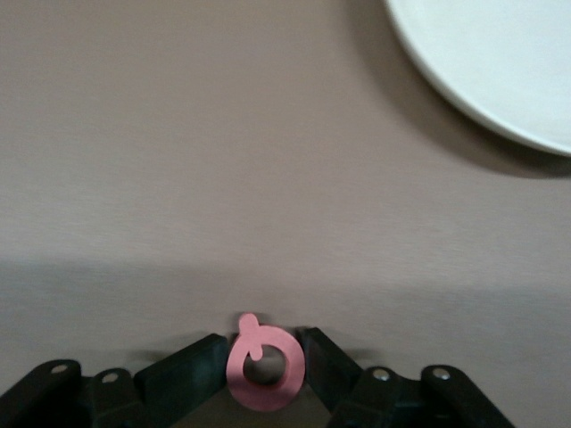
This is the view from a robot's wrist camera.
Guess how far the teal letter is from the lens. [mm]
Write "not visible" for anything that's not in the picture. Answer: not visible
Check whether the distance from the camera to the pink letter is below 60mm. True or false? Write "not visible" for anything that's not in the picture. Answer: false
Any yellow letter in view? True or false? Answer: false
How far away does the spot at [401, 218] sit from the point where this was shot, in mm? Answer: 159mm
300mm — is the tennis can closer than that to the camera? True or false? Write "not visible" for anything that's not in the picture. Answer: not visible
